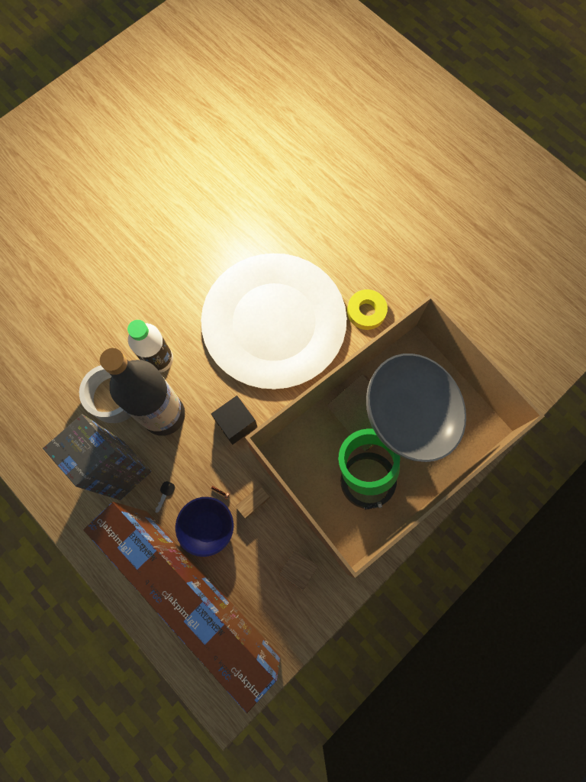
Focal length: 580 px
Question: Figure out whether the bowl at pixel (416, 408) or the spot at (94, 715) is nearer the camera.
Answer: the bowl at pixel (416, 408)

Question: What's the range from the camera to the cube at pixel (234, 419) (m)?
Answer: Maybe 0.963 meters.

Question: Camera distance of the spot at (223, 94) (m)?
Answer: About 1.201 meters from the camera.

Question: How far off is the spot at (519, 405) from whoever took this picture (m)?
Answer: About 0.931 meters from the camera.

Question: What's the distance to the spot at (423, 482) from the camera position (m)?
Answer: About 0.985 meters.

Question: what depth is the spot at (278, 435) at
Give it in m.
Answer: Somewhere near 1.007 meters.

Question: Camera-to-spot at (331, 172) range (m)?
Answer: The depth is 1.151 meters.

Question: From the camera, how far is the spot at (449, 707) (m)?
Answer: Estimated at 1.115 meters.

